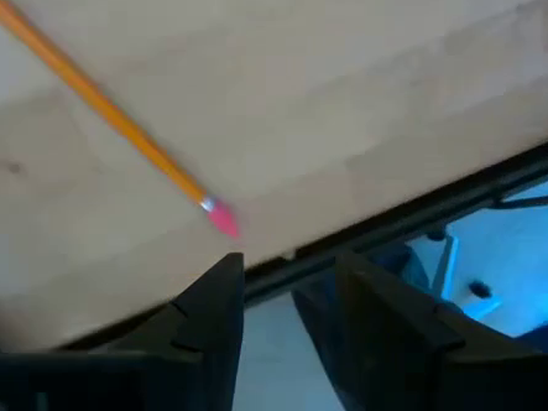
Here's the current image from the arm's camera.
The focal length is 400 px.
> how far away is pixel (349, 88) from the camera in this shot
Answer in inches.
8.8 inches
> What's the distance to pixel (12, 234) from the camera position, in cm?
20.8 centimetres
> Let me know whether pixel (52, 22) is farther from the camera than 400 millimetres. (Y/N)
N
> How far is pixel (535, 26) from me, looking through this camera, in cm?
23.8 centimetres
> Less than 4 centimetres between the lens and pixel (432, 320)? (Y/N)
N
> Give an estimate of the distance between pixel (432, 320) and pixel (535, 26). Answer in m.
0.245 metres
